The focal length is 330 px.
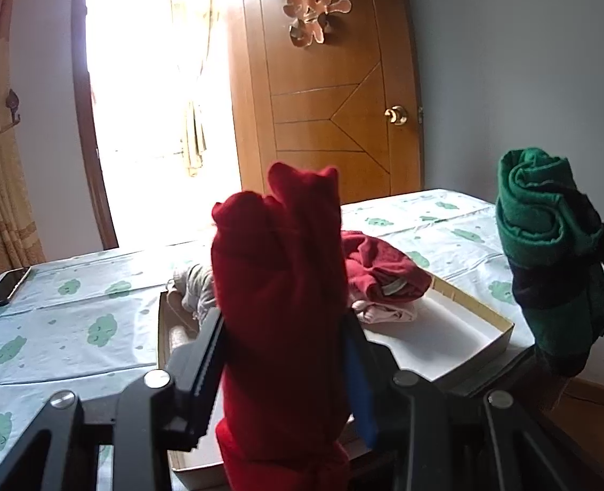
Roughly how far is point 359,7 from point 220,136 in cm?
242.2

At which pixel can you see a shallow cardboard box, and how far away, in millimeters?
(473, 333), 322 millimeters

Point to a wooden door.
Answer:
(339, 83)

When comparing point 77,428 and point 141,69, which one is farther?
point 141,69

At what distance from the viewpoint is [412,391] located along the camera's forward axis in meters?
0.08

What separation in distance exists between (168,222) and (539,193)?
3.19 metres

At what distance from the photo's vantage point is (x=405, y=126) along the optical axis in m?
1.12

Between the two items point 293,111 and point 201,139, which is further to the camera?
point 201,139

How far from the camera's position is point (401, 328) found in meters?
0.35

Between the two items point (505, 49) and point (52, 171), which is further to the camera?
point (52, 171)

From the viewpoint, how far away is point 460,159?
1.02 metres

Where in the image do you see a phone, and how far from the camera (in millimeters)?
[6, 288], 481 millimeters

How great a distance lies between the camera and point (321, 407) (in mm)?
110

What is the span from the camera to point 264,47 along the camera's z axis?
1381 mm

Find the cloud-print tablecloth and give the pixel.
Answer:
(41, 339)

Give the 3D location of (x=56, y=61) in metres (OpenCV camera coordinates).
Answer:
(-0.935, -0.708, 0.850)

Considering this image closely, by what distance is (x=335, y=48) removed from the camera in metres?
1.16

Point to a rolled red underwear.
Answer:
(281, 296)

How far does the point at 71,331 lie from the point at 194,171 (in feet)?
9.60

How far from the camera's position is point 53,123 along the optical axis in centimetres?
92.2

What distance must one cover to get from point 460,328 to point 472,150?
0.85 m

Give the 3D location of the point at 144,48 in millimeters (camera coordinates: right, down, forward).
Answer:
(-1456, -1842, 2410)
